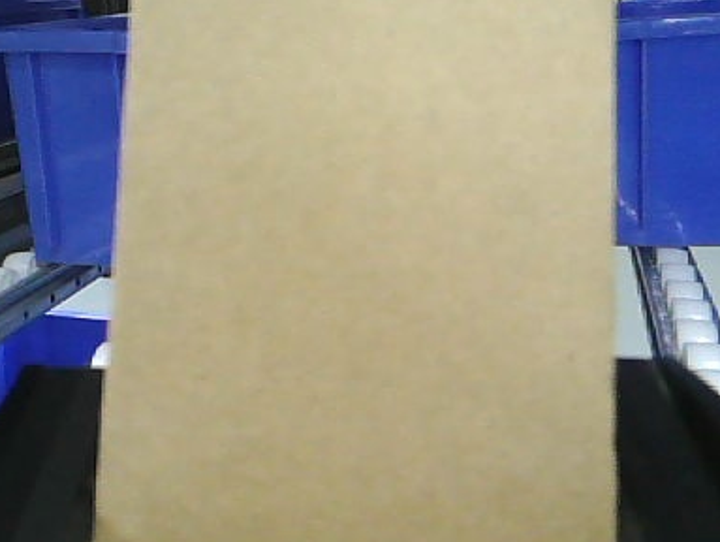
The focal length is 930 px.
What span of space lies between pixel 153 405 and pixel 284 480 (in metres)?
0.014

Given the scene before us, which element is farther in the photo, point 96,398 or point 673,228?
point 673,228

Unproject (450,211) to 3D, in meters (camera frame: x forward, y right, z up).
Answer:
(0.082, 0.008, 0.005)

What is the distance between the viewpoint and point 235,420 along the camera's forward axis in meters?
0.085

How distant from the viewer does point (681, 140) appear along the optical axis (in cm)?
66.3

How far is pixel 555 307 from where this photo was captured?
8.3cm

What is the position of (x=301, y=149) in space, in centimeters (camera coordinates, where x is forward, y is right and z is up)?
(8.2, -0.5, 1.1)

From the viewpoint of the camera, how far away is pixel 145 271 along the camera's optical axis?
3.29 inches

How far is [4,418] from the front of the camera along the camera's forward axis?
90mm

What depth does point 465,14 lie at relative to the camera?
81 mm

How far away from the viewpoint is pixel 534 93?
8.2 centimetres

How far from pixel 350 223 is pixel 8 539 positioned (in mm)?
37

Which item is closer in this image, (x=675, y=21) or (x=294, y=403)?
(x=294, y=403)

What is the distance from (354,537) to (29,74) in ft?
1.966

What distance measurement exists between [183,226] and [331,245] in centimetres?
1.4

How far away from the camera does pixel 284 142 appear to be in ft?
0.270

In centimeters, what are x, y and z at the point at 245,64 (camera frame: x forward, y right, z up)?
(8.2, -1.0, 1.9)

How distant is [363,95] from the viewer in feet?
0.269

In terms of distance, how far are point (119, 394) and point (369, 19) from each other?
0.040 meters
